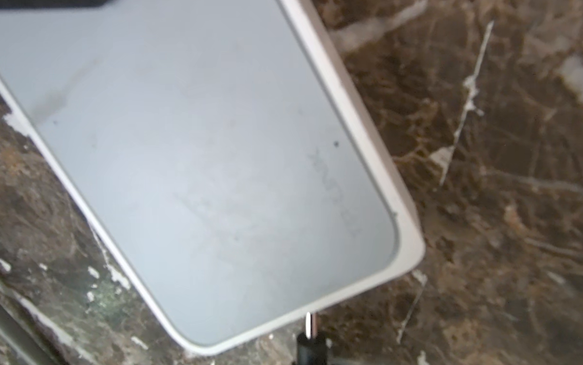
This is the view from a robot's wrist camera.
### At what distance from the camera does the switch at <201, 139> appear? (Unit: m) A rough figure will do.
approx. 0.07 metres

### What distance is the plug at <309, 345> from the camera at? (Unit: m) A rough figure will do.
approx. 0.08 metres

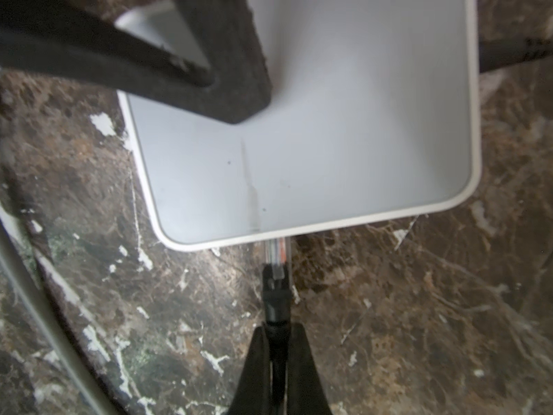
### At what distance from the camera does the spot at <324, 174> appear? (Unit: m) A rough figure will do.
approx. 0.07 metres

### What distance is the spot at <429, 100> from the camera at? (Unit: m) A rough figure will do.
approx. 0.07 metres

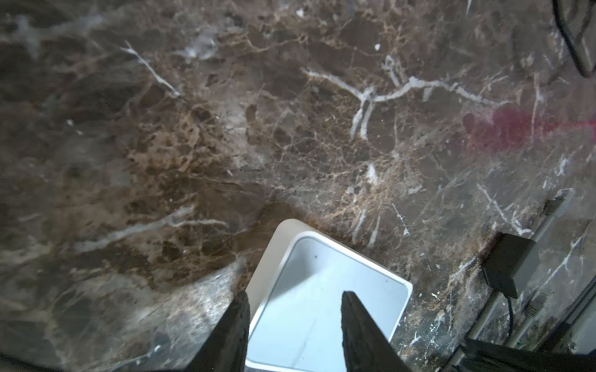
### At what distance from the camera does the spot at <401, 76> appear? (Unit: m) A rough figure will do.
approx. 0.14 metres

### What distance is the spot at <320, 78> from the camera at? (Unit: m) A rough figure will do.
approx. 0.12 metres

